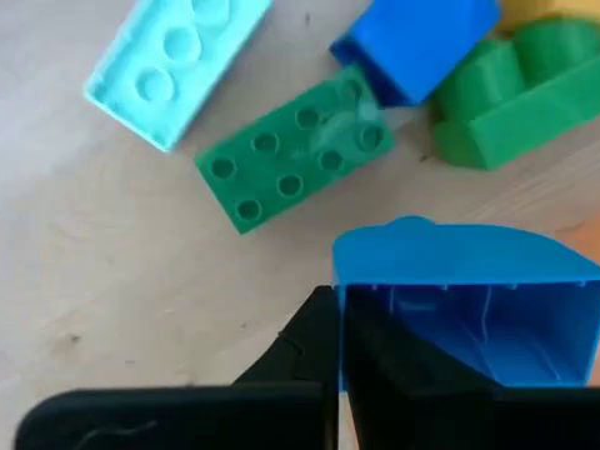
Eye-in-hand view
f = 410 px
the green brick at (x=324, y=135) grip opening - 1.2 inches
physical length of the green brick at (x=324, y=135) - 2.5 inches
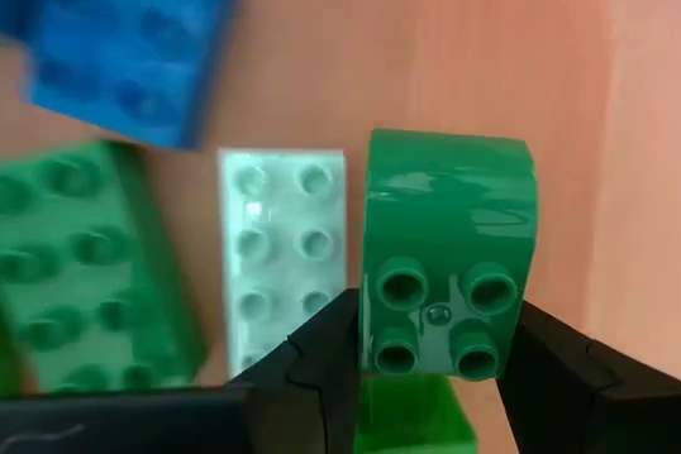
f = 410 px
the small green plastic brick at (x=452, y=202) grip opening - 1.2 inches
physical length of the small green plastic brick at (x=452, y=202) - 1.8 inches
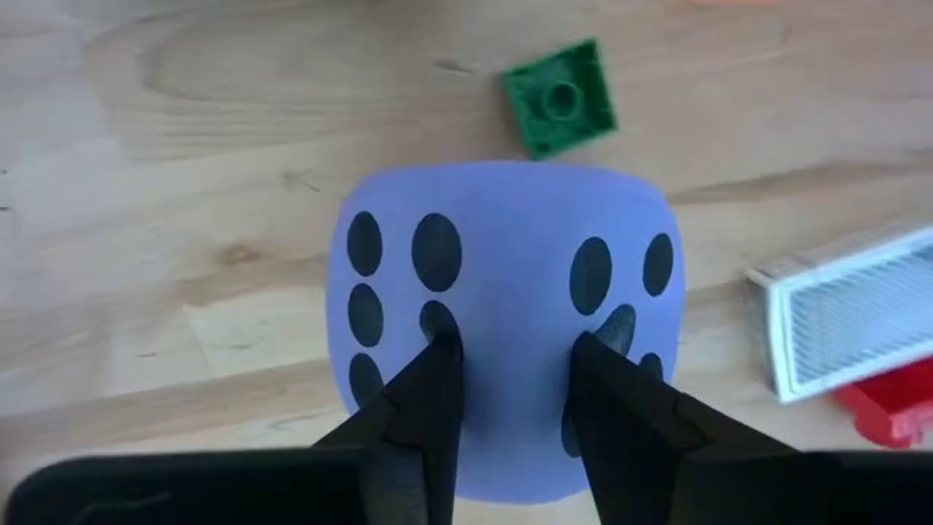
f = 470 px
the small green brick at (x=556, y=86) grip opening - 1.3 inches
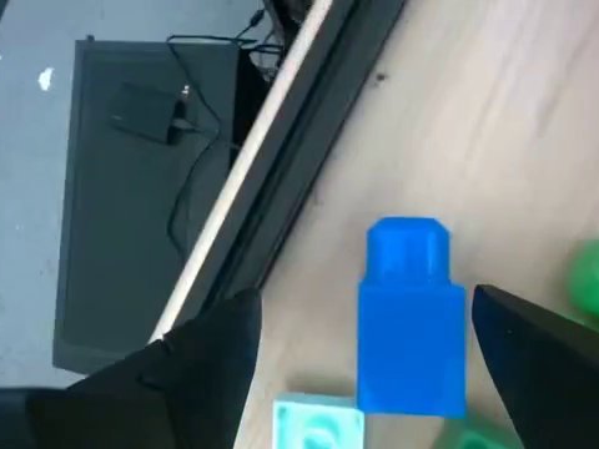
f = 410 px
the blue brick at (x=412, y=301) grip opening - 1.1 inches
